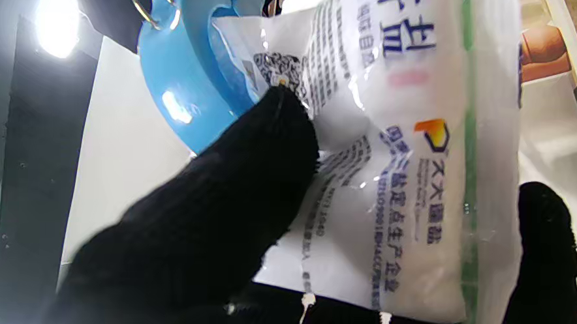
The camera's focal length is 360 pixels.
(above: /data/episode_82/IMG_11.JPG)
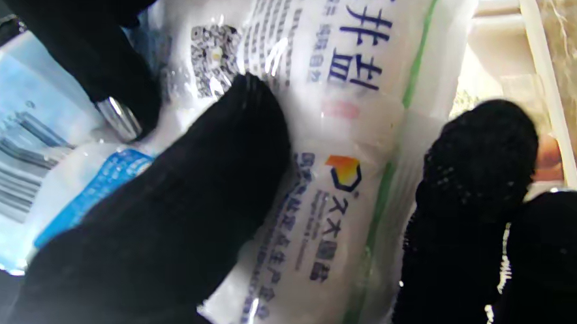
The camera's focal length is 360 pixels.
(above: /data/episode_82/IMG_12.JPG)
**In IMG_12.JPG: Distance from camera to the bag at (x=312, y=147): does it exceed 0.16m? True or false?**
False

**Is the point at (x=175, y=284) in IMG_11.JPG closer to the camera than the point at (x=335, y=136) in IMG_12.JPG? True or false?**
True

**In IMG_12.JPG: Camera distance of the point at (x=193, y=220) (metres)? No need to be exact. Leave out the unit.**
0.07

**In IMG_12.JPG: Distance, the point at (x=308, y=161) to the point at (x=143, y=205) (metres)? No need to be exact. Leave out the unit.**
0.04

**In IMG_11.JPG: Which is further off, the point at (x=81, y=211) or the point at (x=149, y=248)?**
point at (x=81, y=211)

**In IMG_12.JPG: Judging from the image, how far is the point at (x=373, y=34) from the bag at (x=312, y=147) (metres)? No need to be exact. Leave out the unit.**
0.03

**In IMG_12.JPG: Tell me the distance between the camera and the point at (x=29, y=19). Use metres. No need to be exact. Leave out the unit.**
0.12

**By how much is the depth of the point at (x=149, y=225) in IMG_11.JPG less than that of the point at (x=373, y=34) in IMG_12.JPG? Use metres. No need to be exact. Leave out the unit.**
0.02

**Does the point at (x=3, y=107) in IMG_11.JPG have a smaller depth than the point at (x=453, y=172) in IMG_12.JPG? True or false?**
False

